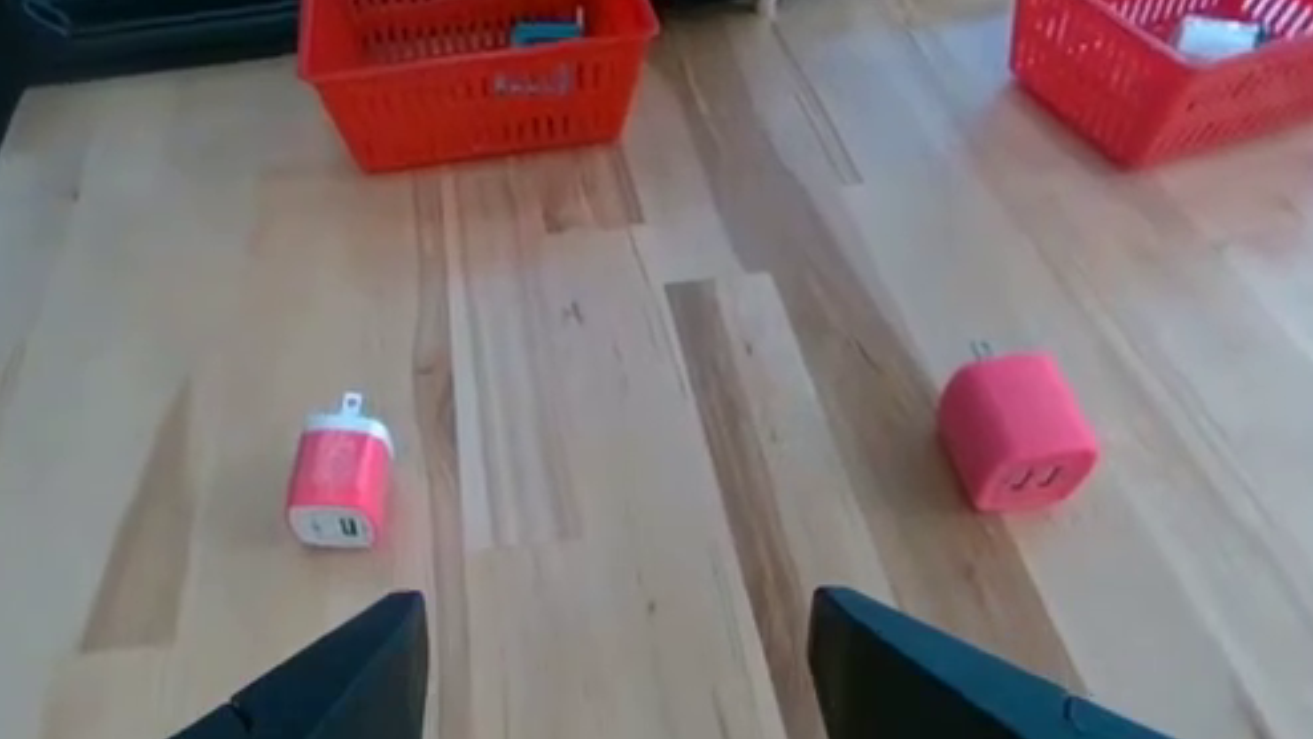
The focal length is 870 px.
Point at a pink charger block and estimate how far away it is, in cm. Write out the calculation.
Location: (1019, 437)
Edge pixels: (979, 363), (1049, 503)
Size in the image = √((1049 − 979)² + (503 − 363)²) = 157 px
Physical size ≈ 5.0 cm
Distance = focal length × physical size ÷ size in the image = 870 × 5.0 ÷ 157 = 27.7 cm
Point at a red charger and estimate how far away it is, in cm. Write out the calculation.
Location: (338, 482)
Edge pixels: (331, 545), (350, 394)
Size in the image = √((350 − 331)² + (545 − 394)²) = 152 px
Physical size ≈ 5.2 cm
Distance = focal length × physical size ÷ size in the image = 870 × 5.2 ÷ 152 = 29.8 cm
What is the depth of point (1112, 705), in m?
0.24
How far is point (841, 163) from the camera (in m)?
0.39
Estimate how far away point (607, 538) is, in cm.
28.8
